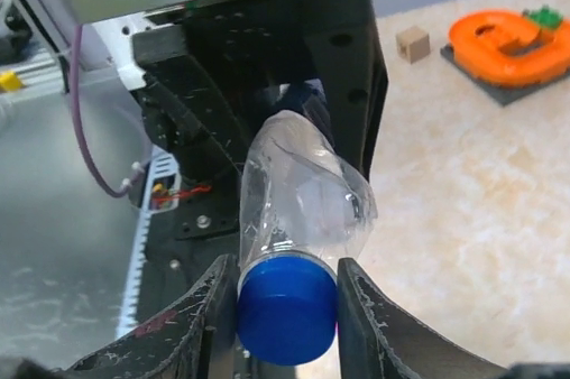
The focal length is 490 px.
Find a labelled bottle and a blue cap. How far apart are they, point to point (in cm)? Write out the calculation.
Labelled bottle: pixel (308, 201), depth: about 17.2 cm
Blue cap: pixel (287, 289), depth: about 11.7 cm
Offset in the image plane: about 2.2 cm
Depth offset = 17.2 - 11.7 = 5.5 cm
Total distance = sqrt(offset in the image plane^2 + depth offset^2) = sqrt(2.2^2 + 5.5^2) = 5.9 cm
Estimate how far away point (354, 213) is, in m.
0.18
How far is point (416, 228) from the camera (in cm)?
45.9
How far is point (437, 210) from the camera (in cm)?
46.6
